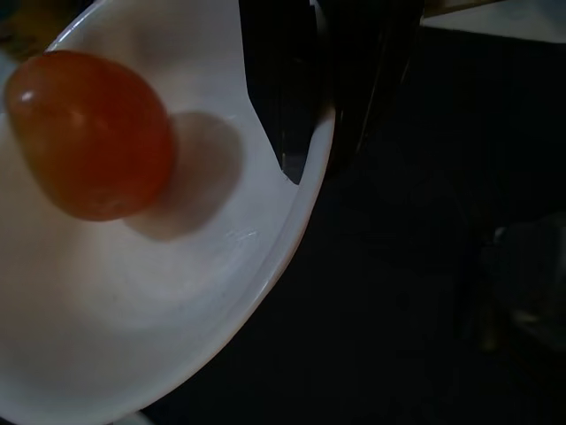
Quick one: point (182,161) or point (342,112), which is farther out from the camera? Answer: point (182,161)
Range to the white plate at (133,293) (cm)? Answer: 13.7
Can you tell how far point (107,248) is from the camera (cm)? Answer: 14.8
